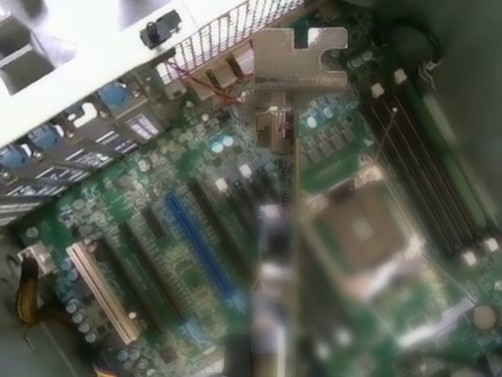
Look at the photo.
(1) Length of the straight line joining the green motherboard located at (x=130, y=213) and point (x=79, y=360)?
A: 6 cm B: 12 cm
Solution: B
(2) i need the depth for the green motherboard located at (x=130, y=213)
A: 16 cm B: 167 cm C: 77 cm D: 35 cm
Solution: D
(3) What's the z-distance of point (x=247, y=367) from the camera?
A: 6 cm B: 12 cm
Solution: B
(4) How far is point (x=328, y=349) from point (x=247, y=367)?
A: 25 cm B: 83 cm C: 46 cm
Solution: A
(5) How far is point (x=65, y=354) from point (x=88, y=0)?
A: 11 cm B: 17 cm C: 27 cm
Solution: C
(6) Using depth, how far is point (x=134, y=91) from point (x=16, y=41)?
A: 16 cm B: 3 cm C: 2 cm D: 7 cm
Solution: A
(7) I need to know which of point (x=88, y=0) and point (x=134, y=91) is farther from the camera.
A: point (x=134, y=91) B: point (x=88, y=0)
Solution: B
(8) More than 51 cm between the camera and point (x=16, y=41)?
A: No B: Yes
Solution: A
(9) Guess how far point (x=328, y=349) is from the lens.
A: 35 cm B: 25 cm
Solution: A
